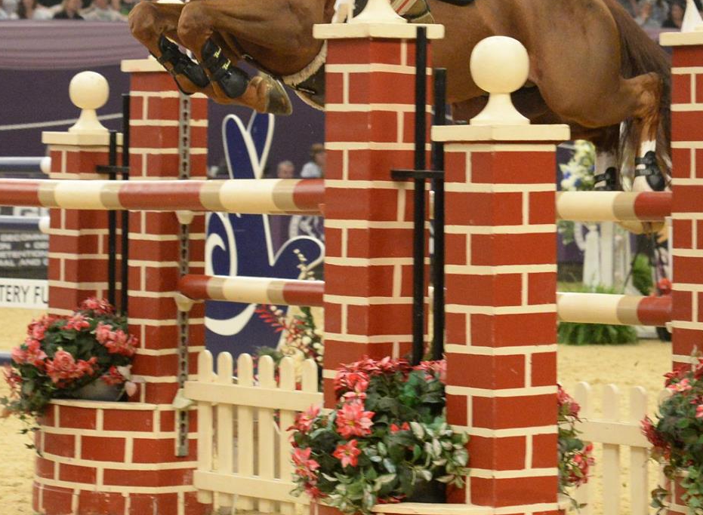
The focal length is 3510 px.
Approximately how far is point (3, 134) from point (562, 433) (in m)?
20.9

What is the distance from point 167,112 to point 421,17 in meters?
1.64

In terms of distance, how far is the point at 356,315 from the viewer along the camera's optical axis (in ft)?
27.0

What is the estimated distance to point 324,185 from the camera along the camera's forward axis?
863 cm

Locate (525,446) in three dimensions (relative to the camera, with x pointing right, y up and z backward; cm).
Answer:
(39, -42, -786)

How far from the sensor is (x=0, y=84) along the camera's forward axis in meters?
29.2

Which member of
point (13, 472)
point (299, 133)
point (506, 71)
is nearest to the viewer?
point (506, 71)

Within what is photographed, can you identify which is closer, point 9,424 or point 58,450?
point 58,450

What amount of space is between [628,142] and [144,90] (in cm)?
166

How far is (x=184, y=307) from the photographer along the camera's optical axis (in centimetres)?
1195

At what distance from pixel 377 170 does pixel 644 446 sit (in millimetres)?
1701

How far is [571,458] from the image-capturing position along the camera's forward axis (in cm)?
849

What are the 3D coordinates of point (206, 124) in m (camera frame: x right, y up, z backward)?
(-0.49, 0.45, -11.78)

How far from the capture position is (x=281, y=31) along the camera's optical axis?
33.9 feet

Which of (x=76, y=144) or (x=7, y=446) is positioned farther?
(x=7, y=446)

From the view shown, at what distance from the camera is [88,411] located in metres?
11.9

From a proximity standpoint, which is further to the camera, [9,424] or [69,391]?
[9,424]

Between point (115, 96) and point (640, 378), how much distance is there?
12.0m

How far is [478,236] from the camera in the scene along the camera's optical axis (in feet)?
25.7

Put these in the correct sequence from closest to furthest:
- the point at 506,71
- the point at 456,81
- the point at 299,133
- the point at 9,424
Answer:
1. the point at 506,71
2. the point at 456,81
3. the point at 9,424
4. the point at 299,133

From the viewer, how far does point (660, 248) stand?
25043mm

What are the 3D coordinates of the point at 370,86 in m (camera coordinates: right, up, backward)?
(0.04, 0.40, -8.20)

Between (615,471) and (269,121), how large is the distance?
5.86 meters
